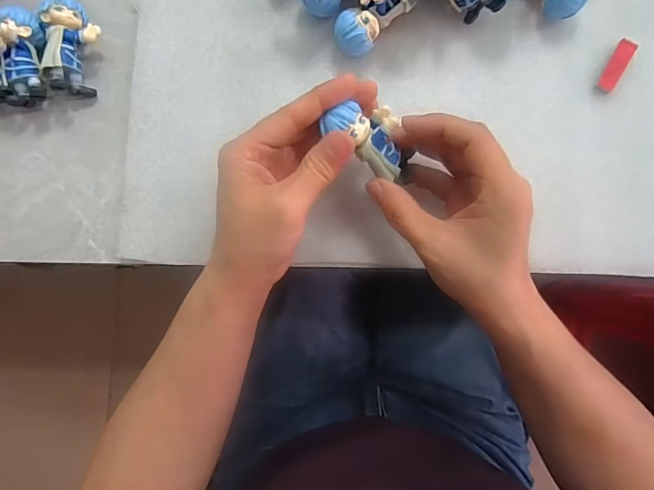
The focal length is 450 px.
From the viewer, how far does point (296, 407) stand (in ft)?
1.431

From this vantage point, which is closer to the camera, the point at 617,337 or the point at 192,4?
the point at 192,4

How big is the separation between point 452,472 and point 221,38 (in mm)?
338

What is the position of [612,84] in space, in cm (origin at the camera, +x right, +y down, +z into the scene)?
(18.9, -10.6, 29.6)

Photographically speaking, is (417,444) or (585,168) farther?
(417,444)

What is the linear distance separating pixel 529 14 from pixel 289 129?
0.651 ft

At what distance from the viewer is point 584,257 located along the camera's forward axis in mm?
291

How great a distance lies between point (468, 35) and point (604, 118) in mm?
108

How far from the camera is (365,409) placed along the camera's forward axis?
0.406 m

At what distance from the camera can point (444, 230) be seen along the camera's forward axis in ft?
0.800

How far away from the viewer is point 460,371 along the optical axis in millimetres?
449

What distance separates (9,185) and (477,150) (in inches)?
11.88

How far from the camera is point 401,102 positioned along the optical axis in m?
0.302

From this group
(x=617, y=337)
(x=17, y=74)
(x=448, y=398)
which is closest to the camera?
(x=17, y=74)

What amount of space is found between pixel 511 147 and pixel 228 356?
231 millimetres

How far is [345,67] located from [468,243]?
0.495ft

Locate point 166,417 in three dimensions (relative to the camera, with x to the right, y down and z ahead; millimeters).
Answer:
(-96, 103, 265)

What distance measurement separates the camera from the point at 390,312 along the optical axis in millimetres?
483

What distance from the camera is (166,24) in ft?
0.992

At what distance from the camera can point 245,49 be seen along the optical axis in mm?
305

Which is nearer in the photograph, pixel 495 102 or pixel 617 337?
pixel 495 102

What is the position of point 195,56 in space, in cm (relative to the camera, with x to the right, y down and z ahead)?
(-8.9, -12.8, 30.2)

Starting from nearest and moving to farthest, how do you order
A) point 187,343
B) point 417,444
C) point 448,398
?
1. point 187,343
2. point 417,444
3. point 448,398
